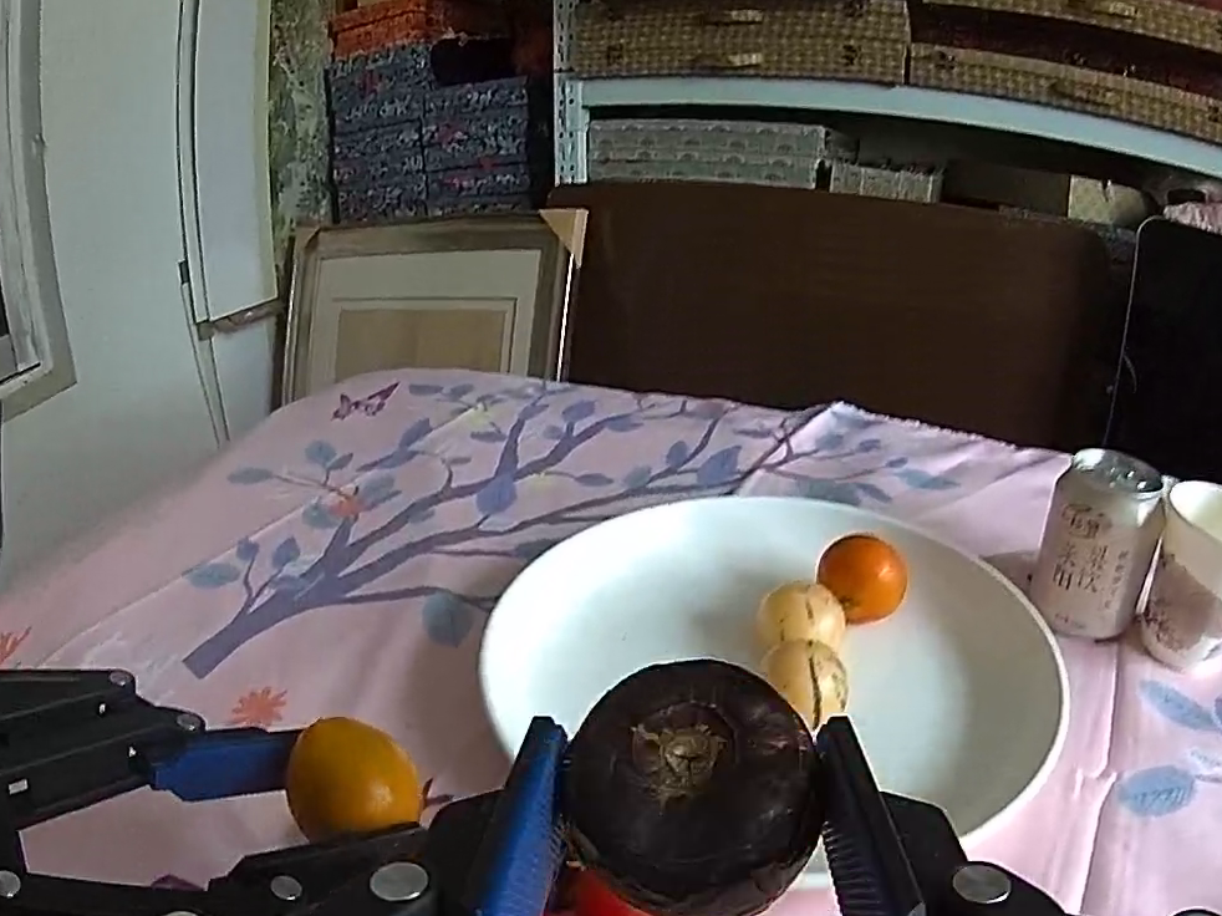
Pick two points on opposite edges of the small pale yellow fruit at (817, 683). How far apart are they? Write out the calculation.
Physical size: about 3.8 cm
Edge pixels: (781, 645), (843, 711)
Size in pixels = sqrt((843 - 781)^2 + (711 - 645)^2) = 91 px
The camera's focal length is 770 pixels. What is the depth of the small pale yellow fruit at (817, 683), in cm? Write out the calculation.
Depth = focal length * physical size / size in pixels = 770 * 3.8 / 91 = 32.2 cm
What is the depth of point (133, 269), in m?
1.065
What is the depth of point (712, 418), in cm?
60.2
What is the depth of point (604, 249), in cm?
120.4
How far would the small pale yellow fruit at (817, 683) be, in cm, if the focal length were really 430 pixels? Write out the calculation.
Depth = focal length * physical size / size in pixels = 430 * 3.8 / 91 = 18.0 cm
